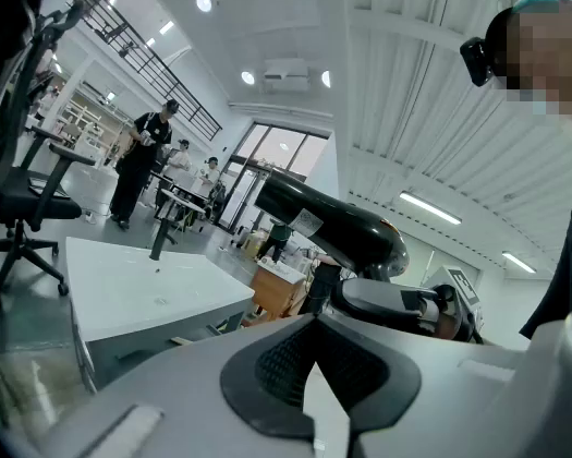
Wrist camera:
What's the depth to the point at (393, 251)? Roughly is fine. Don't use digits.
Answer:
Eighteen centimetres.
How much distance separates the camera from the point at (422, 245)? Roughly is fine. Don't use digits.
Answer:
Three hundred thirty-four centimetres.
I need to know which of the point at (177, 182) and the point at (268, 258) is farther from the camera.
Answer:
The point at (177, 182).
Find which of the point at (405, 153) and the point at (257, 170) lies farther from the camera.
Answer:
The point at (257, 170).
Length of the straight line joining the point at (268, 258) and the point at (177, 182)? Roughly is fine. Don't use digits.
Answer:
Two hundred twenty-one centimetres.
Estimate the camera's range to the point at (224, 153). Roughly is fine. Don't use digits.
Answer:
Five hundred seventy-two centimetres.
